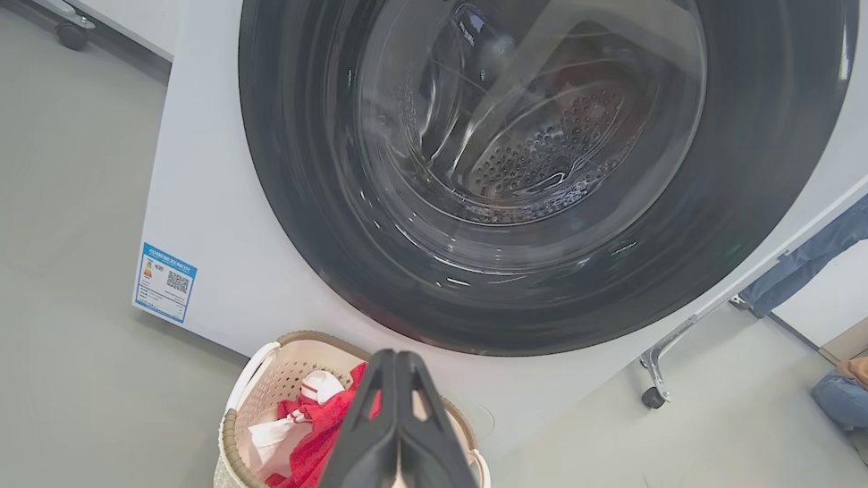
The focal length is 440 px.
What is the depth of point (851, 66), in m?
0.27
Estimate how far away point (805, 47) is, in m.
0.27
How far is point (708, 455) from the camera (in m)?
1.06
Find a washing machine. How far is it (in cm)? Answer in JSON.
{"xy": [494, 162], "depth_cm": 41.6}
